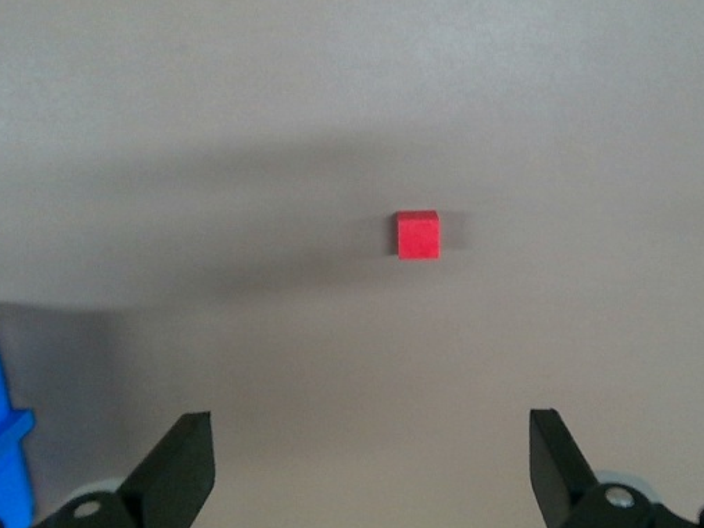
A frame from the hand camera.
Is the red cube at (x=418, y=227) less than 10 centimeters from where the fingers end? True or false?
false
